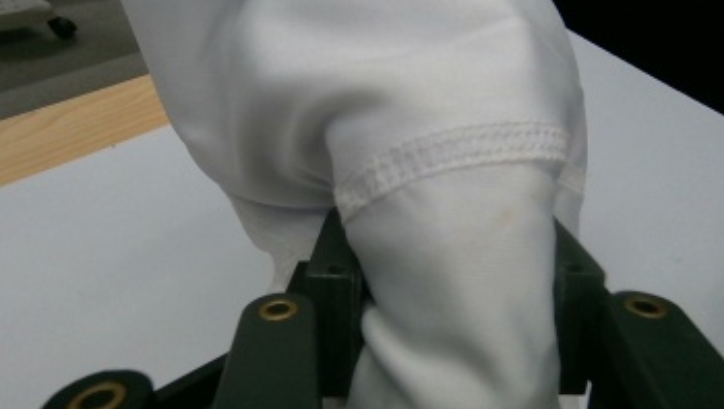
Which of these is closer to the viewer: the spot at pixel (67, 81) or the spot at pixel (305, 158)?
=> spot at pixel (305, 158)
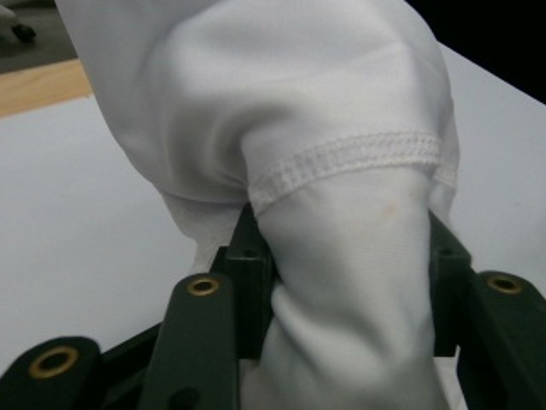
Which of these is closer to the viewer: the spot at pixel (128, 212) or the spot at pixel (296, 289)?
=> spot at pixel (296, 289)
